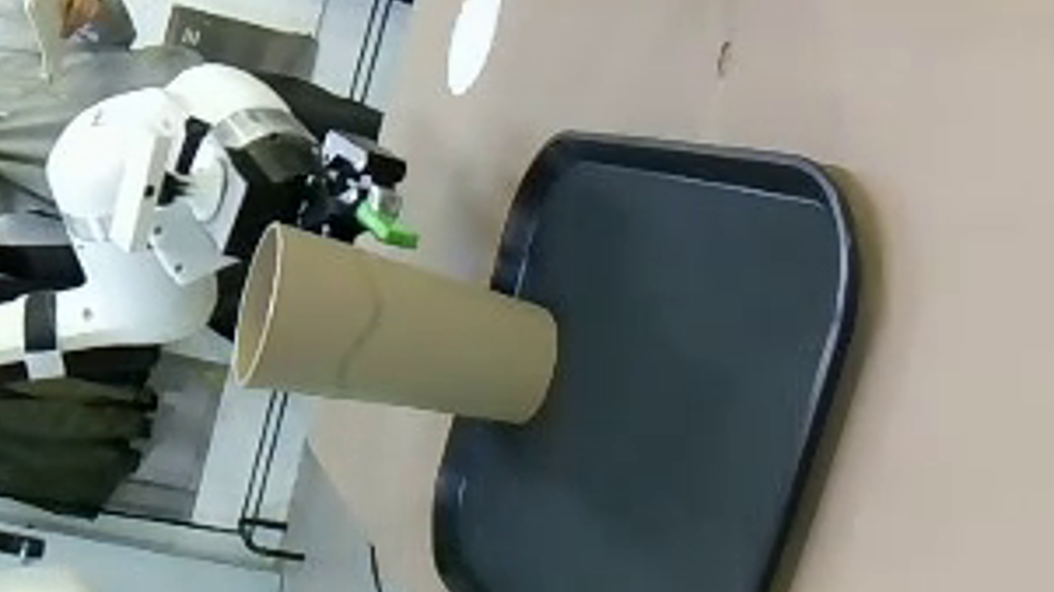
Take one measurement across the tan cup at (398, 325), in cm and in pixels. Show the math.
Physical size: about 7.1 cm
Edges: (388, 402), (407, 263)
Size in pixels = sqrt((407 - 388)^2 + (402 - 263)^2) = 140 px
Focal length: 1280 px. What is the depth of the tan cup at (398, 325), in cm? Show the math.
Depth = focal length * physical size / size in pixels = 1280 * 7.1 / 140 = 64.9 cm
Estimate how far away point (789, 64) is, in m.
0.493
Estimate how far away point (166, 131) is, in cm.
75.0
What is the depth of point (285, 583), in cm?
460.0
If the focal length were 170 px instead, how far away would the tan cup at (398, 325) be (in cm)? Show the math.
Depth = focal length * physical size / size in pixels = 170 * 7.1 / 140 = 8.6 cm
